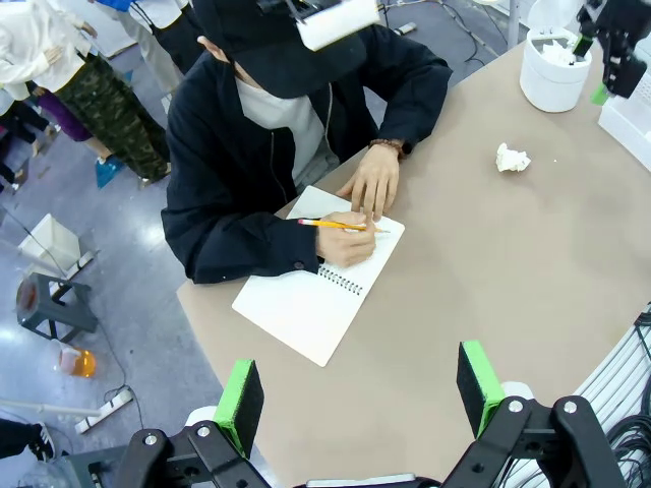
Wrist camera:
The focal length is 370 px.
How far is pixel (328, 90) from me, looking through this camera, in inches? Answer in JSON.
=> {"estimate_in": 25.8}
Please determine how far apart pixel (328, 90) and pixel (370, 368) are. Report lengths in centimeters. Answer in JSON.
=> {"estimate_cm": 50.4}
